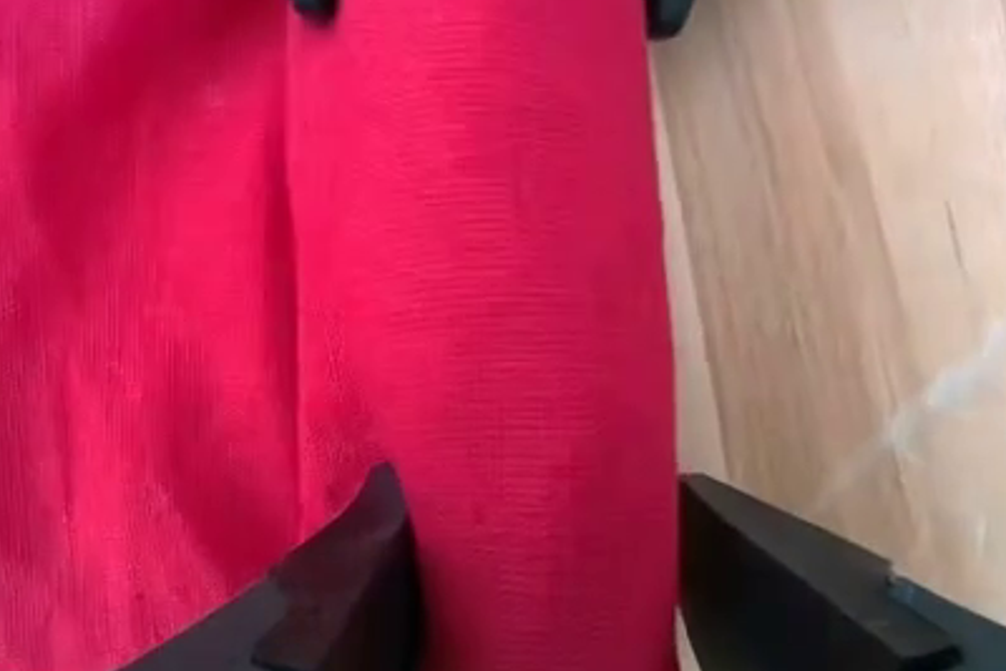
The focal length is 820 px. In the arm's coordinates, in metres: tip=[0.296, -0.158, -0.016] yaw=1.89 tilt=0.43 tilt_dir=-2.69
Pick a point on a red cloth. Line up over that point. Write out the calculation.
Red cloth: pixel (210, 250)
Going straight down, the gripper lands at: (547, 523)
Error right in the image ≈ -0.047 m
Error up in the image ≈ 0.038 m
Image right, in the arm's axes = (cos(yaw), sin(yaw)) = (cos(1.89), sin(1.89)) = (-0.314, 0.949)
Image up, in the arm's axes = (-sin(yaw), cos(yaw)) = (-0.949, -0.314)
Move = error right × image right + error up × image up = -0.047 × (-0.314, 0.949) + 0.038 × (-0.949, -0.314) = (-0.021, -0.057) m
Target = tip + move = (0.296, -0.158) + (-0.021, -0.057) = (0.275, -0.215) m
Distance to move = √((-0.021)² + (-0.057)²) = 0.061 m
Lined up to begin with (within 0.02 m)? 0.061 ≥ 0.02, so no
